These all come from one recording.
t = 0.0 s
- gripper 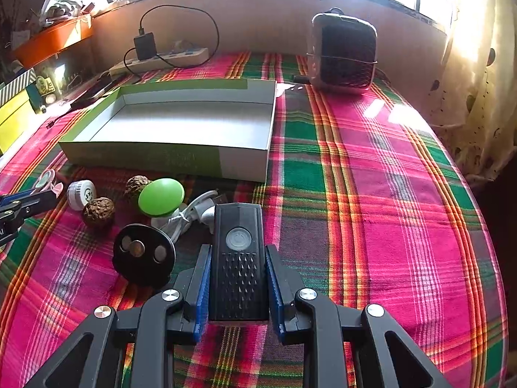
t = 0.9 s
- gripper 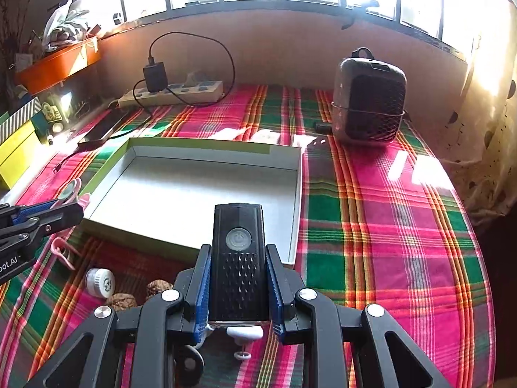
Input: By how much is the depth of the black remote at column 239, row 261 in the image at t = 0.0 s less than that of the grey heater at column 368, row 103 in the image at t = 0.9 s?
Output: 0.149 meters
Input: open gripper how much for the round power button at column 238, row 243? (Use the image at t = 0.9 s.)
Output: approx. 0.013 meters
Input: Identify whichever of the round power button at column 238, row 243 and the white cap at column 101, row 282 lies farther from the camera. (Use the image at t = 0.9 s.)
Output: the white cap
